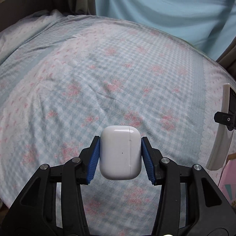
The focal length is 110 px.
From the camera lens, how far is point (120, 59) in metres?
0.321

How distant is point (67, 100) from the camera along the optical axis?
25.3cm

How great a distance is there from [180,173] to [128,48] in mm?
410

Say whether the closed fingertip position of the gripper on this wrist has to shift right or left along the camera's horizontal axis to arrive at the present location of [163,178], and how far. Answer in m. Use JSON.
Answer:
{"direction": "right", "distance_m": 0.026}

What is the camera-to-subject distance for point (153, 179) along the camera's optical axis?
2.63 inches

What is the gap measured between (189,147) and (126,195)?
7.17 inches

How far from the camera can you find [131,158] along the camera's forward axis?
0.100 metres

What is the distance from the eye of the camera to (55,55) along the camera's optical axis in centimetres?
32.0

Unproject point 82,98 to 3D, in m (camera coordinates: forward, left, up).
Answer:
(0.258, 0.086, 0.047)

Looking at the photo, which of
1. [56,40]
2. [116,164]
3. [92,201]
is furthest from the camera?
[56,40]

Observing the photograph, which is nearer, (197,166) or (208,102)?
(197,166)

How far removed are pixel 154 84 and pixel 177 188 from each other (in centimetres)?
28.6

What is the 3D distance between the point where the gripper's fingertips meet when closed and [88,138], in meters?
0.112

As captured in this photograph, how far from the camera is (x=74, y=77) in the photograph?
281 millimetres

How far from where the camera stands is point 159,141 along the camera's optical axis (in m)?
0.231

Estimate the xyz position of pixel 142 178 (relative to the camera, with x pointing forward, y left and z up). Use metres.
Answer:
(0.198, -0.048, -0.123)

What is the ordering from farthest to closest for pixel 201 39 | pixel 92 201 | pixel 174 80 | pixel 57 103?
pixel 201 39 > pixel 174 80 > pixel 57 103 > pixel 92 201

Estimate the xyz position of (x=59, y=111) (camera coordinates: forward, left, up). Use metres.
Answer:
(0.240, 0.140, 0.015)

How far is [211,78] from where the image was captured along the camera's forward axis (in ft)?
1.115

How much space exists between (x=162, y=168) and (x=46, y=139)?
0.237 metres

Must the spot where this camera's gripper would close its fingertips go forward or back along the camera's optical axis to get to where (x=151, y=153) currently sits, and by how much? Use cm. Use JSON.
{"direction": "back", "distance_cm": 4.6}

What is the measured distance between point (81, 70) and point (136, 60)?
0.582 ft

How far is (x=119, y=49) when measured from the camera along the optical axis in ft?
1.123

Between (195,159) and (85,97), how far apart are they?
0.313 meters

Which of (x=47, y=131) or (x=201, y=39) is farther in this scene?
(x=201, y=39)

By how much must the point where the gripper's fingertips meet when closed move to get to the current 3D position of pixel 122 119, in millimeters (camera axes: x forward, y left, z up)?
(114, -6, 24)

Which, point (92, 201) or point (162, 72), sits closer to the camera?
point (92, 201)
